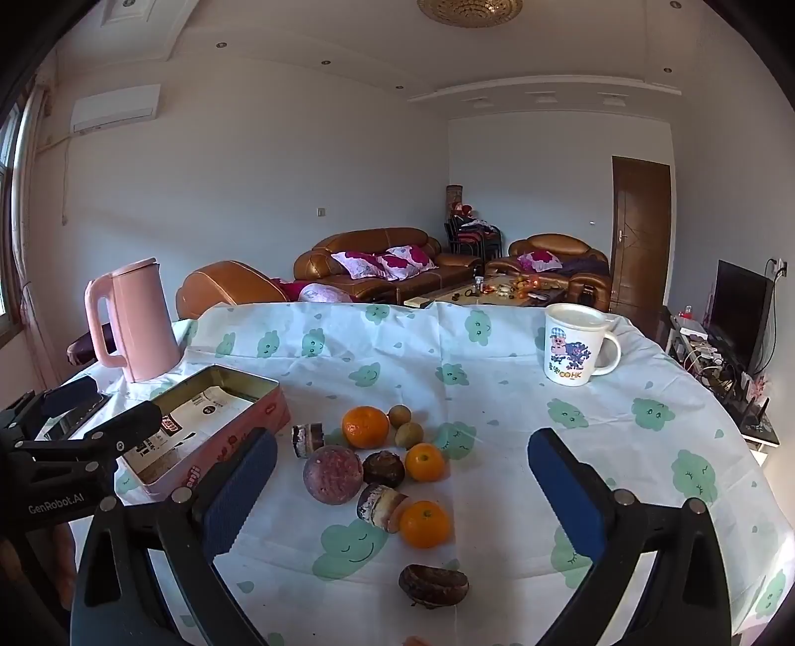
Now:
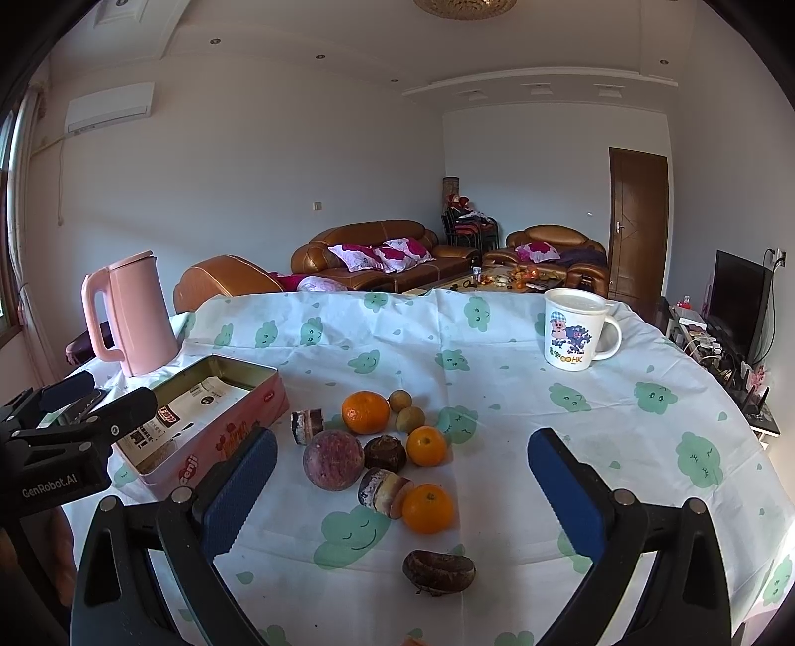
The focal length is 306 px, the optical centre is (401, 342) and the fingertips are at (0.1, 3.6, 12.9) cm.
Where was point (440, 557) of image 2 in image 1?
[436, 571]
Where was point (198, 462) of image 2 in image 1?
[201, 473]
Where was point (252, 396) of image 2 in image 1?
[254, 408]
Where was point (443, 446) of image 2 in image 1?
[441, 462]
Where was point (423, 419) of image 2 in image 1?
[421, 434]
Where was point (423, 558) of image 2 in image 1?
[419, 572]
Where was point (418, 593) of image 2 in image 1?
[413, 605]
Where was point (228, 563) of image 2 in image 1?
[230, 572]
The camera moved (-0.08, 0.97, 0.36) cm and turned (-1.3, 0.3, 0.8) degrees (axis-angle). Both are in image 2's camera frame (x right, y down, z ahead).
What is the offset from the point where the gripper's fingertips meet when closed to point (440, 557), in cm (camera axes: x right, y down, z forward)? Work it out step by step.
Same point in image 1: (436, 571)
Lens distortion: too large to triangulate
Depth by eye ≈ 15.0 cm
Right of the camera ≈ 2.4 cm
Down from the camera ≈ 13.0 cm
Offset = (right, down, depth) - fingertips = (2.4, 13.0, 15.0) - (0.1, 3.6, 12.9) = (2.3, 9.4, 2.1) cm
Between the fingers? no
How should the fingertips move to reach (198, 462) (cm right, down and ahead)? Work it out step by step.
Same point in image 1: (201, 473)
Lens distortion: too large to triangulate
Depth by eye ≈ 21.6 cm
Right of the camera ≈ -18.3 cm
Down from the camera ≈ 10.9 cm
Offset = (right, down, depth) - fingertips = (-18.3, 10.9, 21.6) - (0.1, 3.6, 12.9) = (-18.4, 7.3, 8.7) cm
Between the fingers? no
